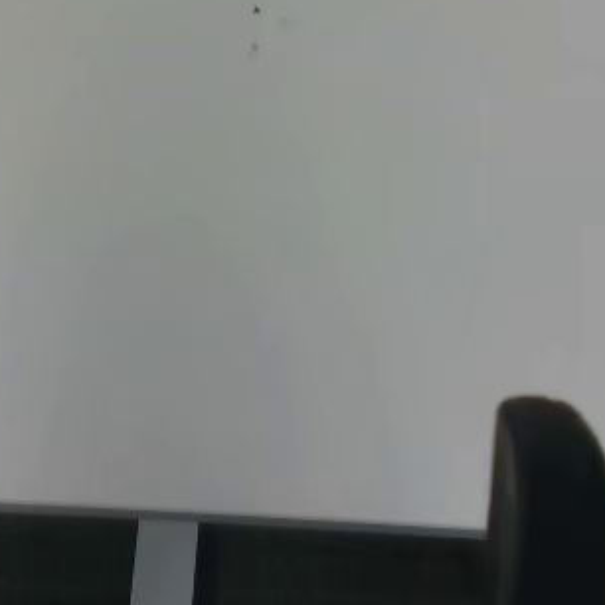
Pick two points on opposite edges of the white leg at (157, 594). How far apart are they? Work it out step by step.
Physical size ≈ 5.7 cm
Edge pixels: (131, 593), (190, 597)
Apparent size = √((190 − 131)² + (597 − 593)²) = 59 px
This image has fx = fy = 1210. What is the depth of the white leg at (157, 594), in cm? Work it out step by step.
Distance from the camera = focal length × physical size / apparent size = 1210 × 5.7 / 59 = 116.9 cm
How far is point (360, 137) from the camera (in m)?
0.54
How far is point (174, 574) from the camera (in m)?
1.17
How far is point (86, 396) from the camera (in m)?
0.49
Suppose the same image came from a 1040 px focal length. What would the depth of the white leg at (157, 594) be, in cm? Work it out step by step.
Distance from the camera = focal length × physical size / apparent size = 1040 × 5.7 / 59 = 100.5 cm
